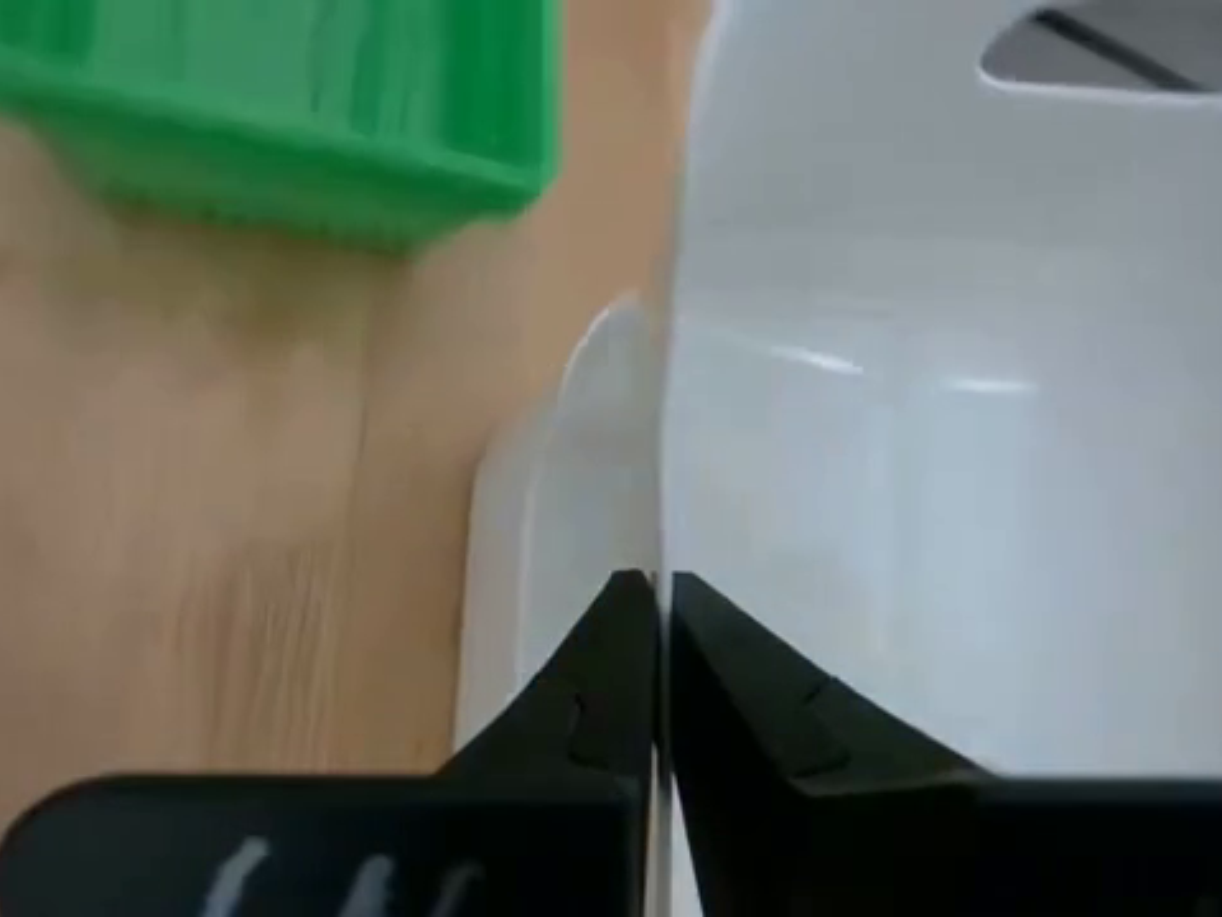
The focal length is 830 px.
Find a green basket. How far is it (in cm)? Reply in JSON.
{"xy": [344, 92], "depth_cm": 22.3}
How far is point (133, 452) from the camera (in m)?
0.188
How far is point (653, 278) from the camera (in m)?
0.240
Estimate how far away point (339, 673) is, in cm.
19.8
